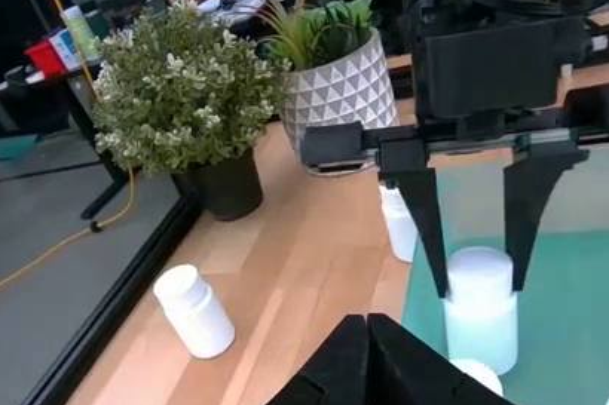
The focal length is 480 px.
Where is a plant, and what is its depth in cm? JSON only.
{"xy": [189, 89], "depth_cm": 42.4}
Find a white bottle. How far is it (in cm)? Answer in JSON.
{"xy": [198, 318], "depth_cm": 36.9}
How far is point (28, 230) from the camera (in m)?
3.18
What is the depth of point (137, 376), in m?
0.40
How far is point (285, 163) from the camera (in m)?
0.63
